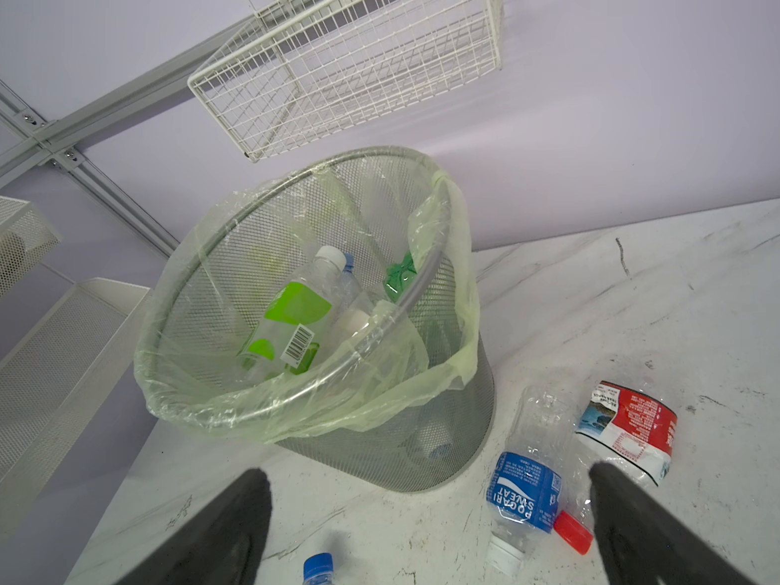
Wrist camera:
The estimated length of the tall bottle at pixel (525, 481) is 18.5 cm.
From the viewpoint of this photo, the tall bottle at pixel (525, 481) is 31.1 cm away.
